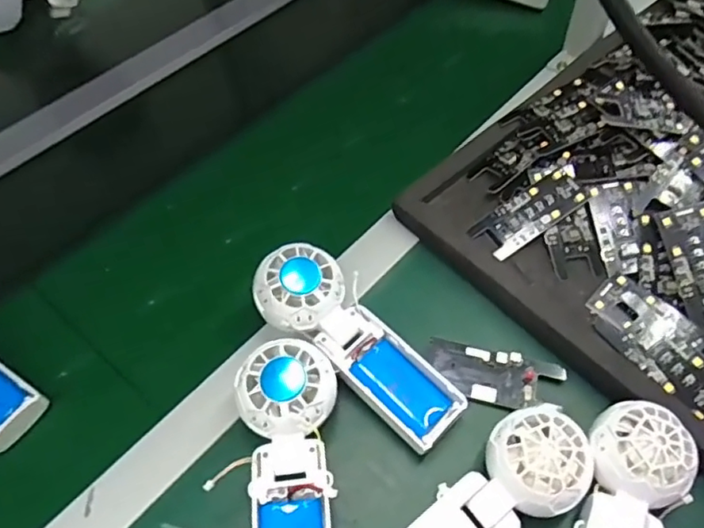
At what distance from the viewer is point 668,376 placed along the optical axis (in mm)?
396

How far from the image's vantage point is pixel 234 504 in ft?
1.24

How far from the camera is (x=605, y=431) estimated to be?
1.161 ft

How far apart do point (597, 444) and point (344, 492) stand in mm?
167

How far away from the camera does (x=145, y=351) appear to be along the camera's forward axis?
46.0 cm

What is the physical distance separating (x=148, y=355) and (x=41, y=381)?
0.240 ft

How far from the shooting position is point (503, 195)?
0.49 meters

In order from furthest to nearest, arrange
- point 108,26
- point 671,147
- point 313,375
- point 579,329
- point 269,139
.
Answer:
point 108,26
point 269,139
point 671,147
point 579,329
point 313,375

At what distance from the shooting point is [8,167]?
23.84 inches

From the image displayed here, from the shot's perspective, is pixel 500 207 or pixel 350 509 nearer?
pixel 350 509

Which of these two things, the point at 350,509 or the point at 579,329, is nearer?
the point at 350,509

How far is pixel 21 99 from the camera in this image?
762 millimetres

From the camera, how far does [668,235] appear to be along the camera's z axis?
439 mm

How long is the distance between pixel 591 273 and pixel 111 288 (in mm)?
386

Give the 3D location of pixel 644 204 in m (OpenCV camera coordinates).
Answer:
(0.237, -0.049, 0.455)

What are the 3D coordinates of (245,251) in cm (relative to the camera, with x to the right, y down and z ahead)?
(-9.1, -1.1, 50.8)

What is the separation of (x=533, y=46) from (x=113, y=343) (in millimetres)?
522

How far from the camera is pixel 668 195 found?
1.465 feet

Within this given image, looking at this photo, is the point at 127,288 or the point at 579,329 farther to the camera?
the point at 127,288

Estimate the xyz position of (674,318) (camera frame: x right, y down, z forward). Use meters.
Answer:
(0.239, 0.040, 0.414)

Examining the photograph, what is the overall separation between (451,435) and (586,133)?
0.28 meters

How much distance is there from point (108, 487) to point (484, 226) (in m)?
0.33

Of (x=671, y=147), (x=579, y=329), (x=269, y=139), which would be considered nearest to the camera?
(x=579, y=329)
